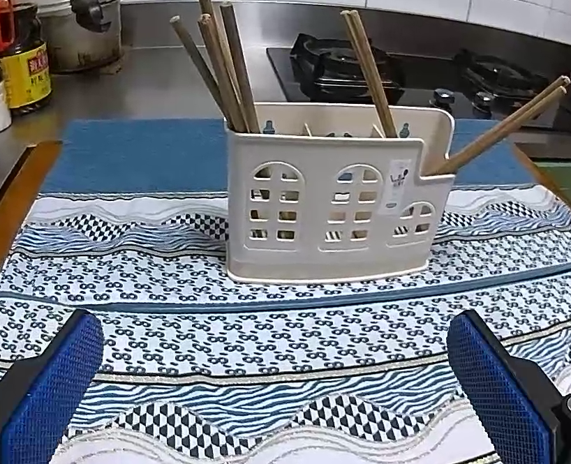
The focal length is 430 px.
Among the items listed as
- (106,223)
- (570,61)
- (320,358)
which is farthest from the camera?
(570,61)

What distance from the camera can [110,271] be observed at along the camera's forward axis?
0.363 m

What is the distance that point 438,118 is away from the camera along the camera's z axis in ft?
1.179

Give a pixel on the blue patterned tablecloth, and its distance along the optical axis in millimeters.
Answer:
(271,342), 334 millimeters

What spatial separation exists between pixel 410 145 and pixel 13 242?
1.293 ft

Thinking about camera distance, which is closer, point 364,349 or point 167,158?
point 364,349

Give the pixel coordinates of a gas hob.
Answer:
[410, 70]

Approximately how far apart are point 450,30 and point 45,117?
1.052 metres

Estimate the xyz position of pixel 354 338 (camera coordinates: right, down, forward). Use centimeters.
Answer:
(5.7, 8.7, 34.3)

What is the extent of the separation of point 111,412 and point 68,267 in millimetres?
152

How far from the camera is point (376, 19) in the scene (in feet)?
3.357

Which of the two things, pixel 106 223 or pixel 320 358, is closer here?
pixel 320 358

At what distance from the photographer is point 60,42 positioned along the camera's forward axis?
73.7cm

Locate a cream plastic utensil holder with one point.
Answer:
[334, 199]

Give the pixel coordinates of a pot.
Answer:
[82,24]

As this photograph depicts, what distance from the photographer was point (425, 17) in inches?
40.70

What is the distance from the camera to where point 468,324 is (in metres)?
0.103

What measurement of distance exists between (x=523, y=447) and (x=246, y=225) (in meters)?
0.288

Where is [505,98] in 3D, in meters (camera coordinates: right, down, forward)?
(0.523, -0.304, 0.889)

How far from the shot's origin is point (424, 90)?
87.2cm

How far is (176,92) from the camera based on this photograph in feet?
2.481
